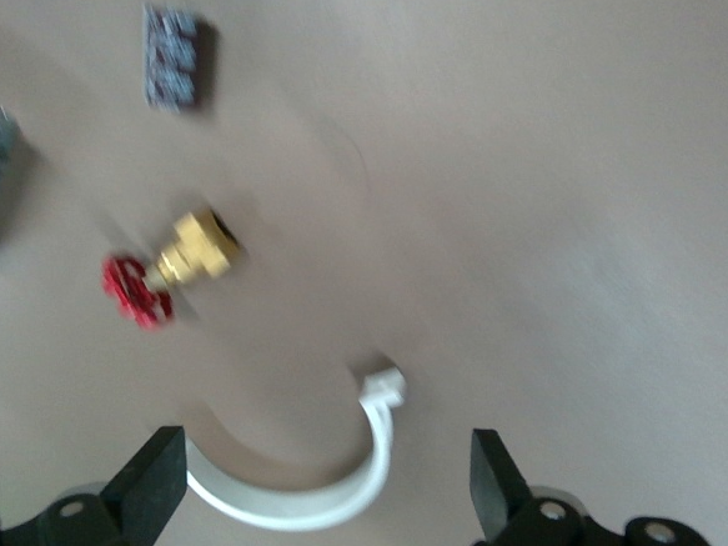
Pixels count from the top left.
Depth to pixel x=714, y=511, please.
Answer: 13.4 inches.
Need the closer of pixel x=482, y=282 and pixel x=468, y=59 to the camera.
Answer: Pixel x=468, y=59.
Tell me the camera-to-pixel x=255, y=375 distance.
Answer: 13.4 inches.
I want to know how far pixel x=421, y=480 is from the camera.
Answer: 14.1 inches.
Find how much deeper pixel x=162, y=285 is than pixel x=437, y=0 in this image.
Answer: 2.1 inches.
